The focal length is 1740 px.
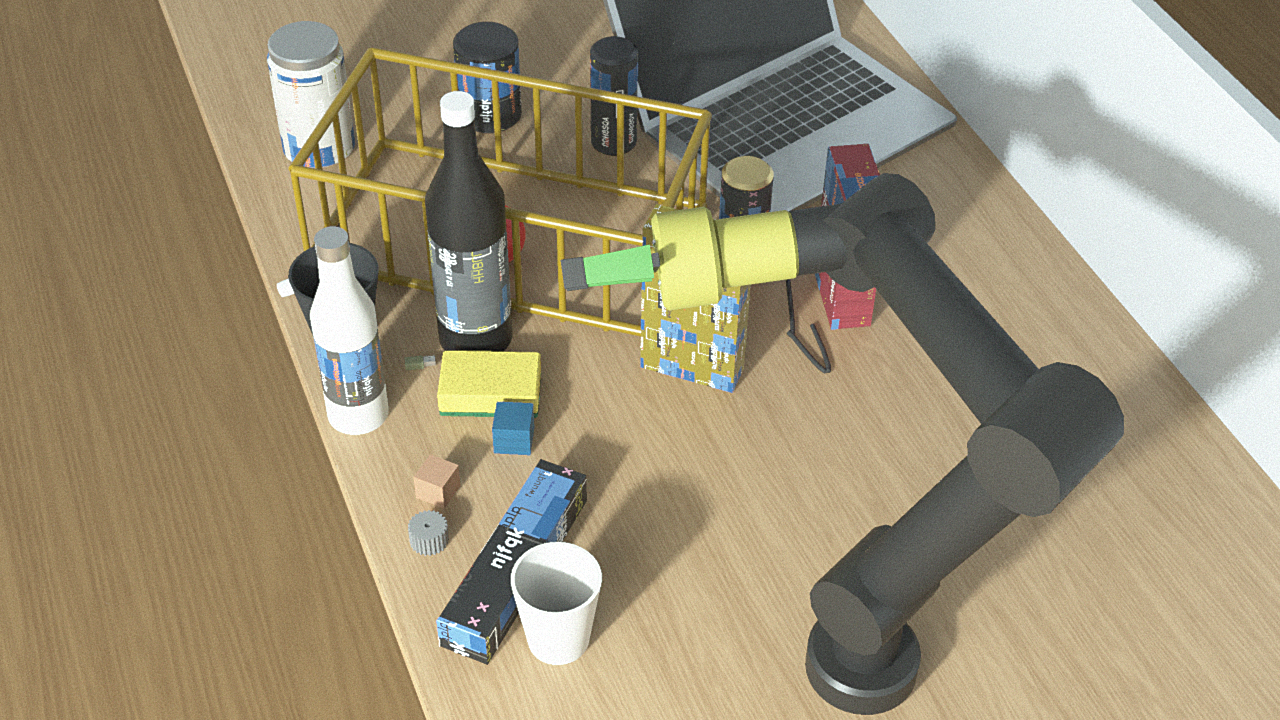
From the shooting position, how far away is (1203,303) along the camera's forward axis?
5.588 feet

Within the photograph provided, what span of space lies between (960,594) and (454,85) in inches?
30.86

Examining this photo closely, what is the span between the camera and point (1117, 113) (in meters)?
1.755

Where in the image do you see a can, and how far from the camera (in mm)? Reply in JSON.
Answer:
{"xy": [616, 78], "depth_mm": 1918}

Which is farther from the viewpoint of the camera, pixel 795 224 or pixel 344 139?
pixel 344 139

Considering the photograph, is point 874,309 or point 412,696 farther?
point 412,696

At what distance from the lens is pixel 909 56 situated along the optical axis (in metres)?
2.141

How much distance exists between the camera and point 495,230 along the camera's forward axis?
65.47 inches

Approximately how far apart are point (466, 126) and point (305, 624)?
3.888 ft

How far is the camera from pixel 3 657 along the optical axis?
2509 mm

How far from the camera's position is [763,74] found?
6.865ft

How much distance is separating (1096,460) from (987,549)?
451mm

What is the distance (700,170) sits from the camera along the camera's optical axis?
6.453 ft

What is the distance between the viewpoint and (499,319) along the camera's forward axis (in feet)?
5.728

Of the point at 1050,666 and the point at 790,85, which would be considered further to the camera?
the point at 790,85

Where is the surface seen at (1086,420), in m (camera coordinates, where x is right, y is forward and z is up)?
(0.297, 1.162, -0.040)

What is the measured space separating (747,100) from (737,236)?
0.609m

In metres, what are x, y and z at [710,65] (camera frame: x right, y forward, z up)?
(0.083, 2.048, 0.346)
